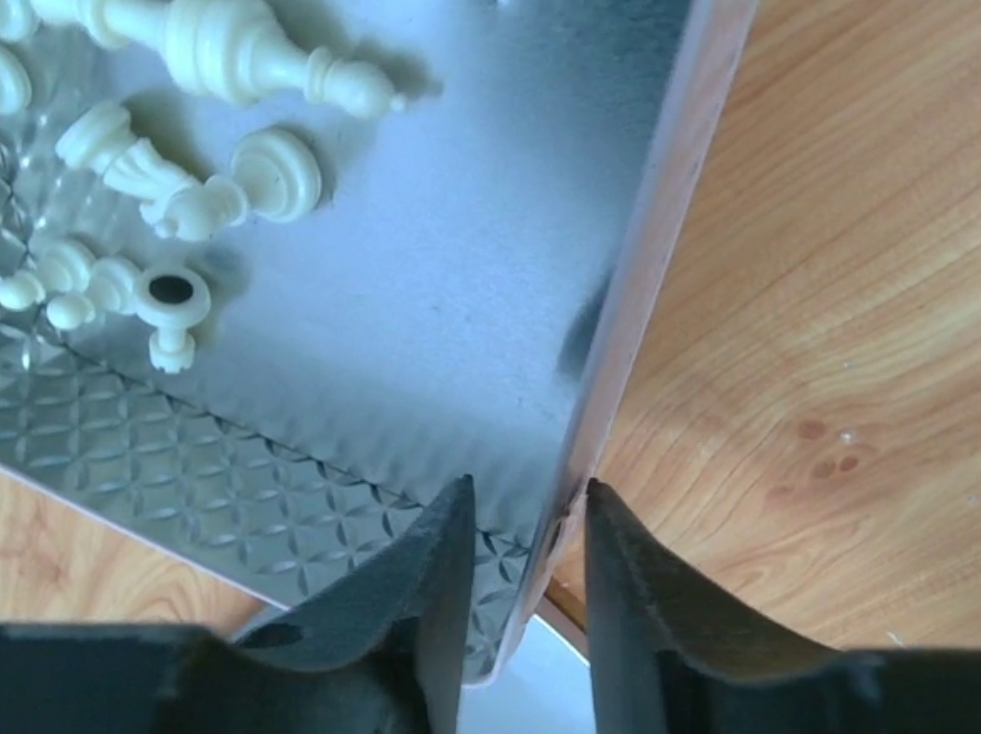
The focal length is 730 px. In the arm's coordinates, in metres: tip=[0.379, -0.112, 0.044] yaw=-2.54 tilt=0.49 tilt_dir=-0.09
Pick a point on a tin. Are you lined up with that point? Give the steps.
Tin: at (450, 302)
Going straight down, the gripper lands at: (571, 428)
Error right in the picture ≈ -0.029 m
Error up in the picture ≈ 0.027 m
Picture right, in the arm's axes = (cos(yaw), sin(yaw)) = (cos(-2.54), sin(-2.54)) = (-0.824, -0.566)
Picture up, in the arm's axes = (-sin(yaw), cos(yaw)) = (0.566, -0.824)
Move = error right * picture right + error up * picture up = -0.029 * (-0.824, -0.566) + 0.027 * (0.566, -0.824) = (0.039, -0.006) m
Target = tip + move = (0.379, -0.112) + (0.039, -0.006) = (0.418, -0.118) m
Length of the move = sqrt(0.039^2 + (-0.006)^2) = 0.039 m
Lined up (within 0.02 m)? 0.039 >= 0.02, so no
